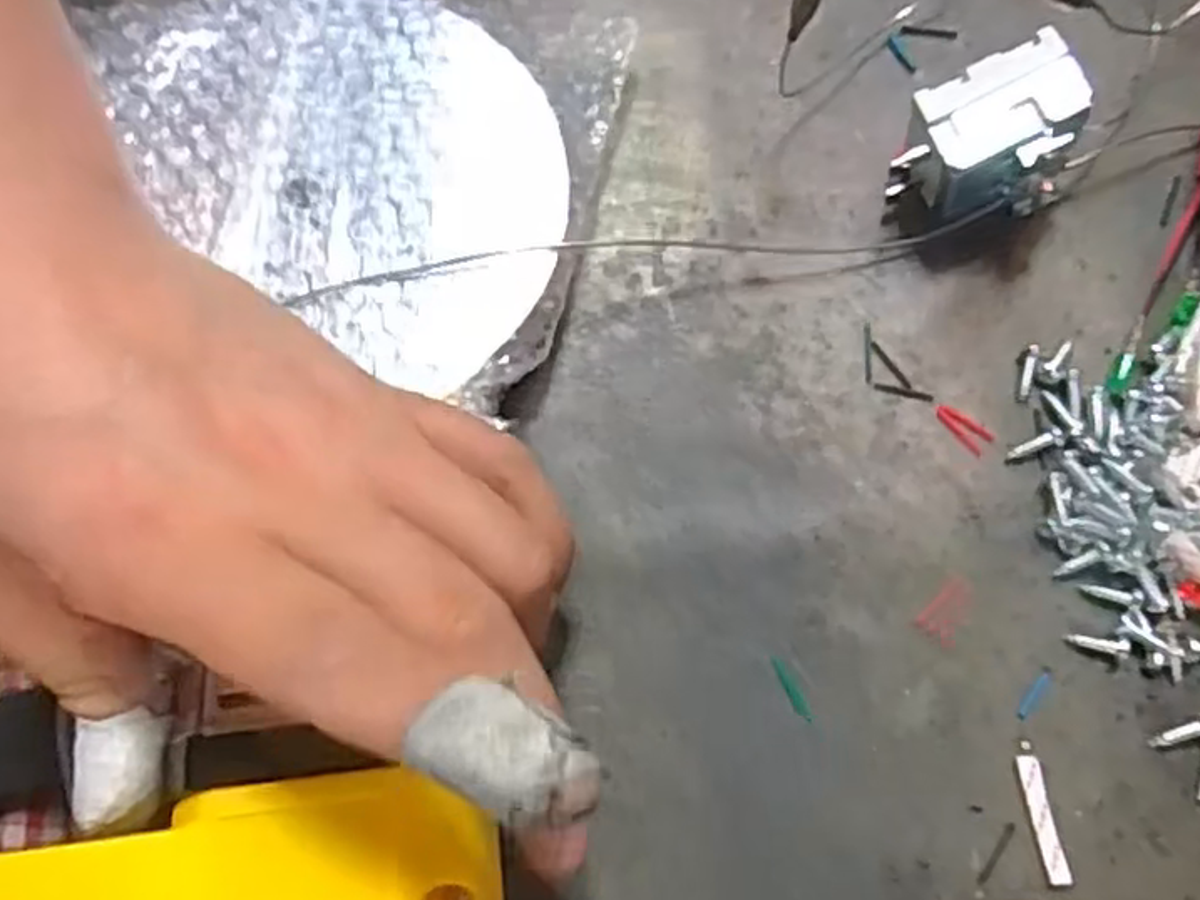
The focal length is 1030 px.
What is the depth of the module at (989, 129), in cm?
24.7
